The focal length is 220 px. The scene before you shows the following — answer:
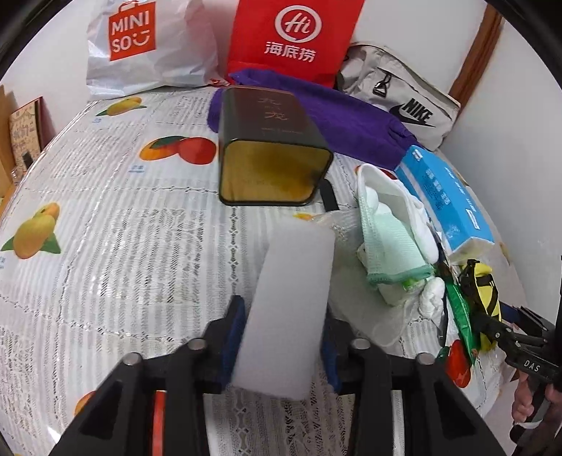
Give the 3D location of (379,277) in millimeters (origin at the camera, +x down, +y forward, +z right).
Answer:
(28, 117, 57)

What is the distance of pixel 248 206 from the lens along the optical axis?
182 millimetres

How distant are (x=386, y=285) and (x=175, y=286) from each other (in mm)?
142

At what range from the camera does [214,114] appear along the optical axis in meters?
0.226

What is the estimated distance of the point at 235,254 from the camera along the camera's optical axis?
0.151 meters

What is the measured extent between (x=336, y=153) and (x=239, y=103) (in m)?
0.156

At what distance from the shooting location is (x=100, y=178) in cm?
16.0

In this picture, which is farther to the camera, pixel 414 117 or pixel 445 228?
pixel 414 117

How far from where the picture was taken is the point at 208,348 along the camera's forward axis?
6.9 centimetres

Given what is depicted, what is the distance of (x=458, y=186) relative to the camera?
0.714 ft

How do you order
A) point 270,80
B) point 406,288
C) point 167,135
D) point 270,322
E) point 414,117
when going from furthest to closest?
point 414,117 → point 270,80 → point 167,135 → point 406,288 → point 270,322

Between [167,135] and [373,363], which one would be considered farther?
[167,135]

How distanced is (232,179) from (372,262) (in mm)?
110

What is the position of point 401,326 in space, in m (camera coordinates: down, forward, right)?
(0.076, 0.145, 0.096)

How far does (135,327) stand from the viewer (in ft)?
0.331

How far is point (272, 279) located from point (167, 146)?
7.56 inches

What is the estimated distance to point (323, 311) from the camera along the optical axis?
0.096 meters

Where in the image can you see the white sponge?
(289,309)
